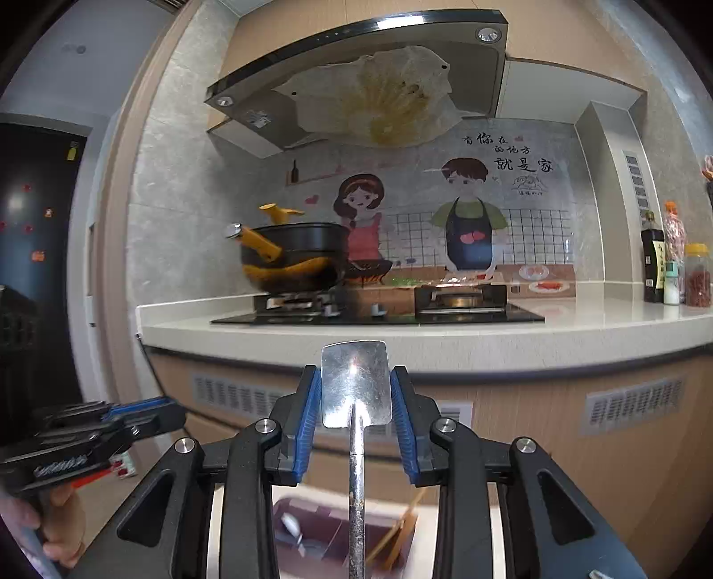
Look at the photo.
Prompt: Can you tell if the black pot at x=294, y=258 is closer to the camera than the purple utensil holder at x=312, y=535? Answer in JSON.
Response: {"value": false}

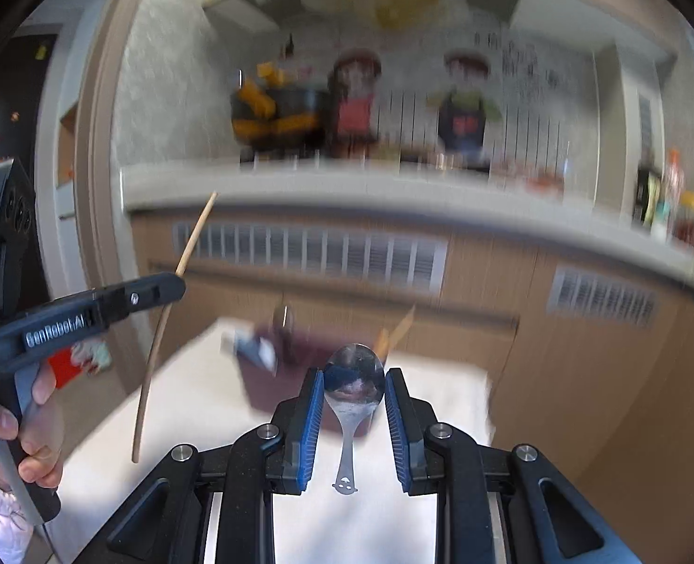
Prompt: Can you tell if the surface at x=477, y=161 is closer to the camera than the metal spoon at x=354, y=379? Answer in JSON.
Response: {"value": false}

